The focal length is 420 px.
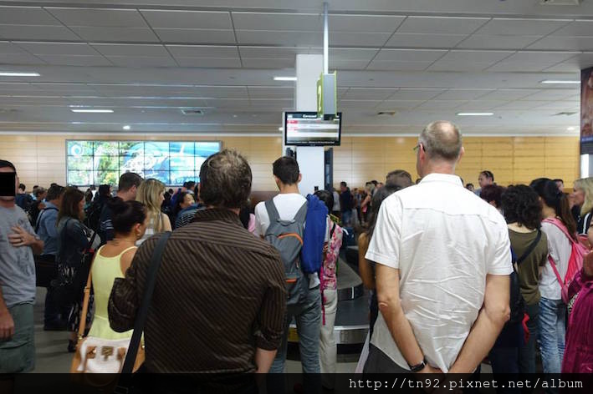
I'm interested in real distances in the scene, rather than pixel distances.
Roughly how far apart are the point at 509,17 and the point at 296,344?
187 inches

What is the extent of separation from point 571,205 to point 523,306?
3892mm

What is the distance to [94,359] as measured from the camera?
2150 millimetres

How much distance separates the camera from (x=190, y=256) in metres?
1.40

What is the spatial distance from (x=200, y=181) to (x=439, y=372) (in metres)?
1.19

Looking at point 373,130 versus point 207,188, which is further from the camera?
point 373,130

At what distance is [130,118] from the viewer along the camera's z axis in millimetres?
14203

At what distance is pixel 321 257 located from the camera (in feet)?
9.30

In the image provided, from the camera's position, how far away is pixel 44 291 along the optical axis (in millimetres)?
6918

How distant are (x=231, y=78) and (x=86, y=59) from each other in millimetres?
2665

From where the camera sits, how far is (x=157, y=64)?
7.54 m

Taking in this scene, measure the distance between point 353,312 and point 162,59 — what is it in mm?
5230

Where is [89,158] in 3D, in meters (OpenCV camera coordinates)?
(-9.19, -1.73, 18.62)

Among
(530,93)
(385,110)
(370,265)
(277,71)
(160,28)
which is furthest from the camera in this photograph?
(385,110)

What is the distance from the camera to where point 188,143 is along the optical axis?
18766mm

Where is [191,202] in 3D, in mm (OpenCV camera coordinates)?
(-1513, 78, 6012)

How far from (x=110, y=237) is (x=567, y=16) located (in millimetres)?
5794

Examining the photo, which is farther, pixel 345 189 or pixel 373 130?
pixel 373 130

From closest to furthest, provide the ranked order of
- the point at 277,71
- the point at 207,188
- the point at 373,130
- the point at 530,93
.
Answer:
the point at 207,188 → the point at 277,71 → the point at 530,93 → the point at 373,130

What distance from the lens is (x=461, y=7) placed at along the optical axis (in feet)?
16.2

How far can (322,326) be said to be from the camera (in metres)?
3.37

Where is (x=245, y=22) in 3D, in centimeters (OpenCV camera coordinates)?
(-66, -227, 545)

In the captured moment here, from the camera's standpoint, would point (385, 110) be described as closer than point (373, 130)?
Yes
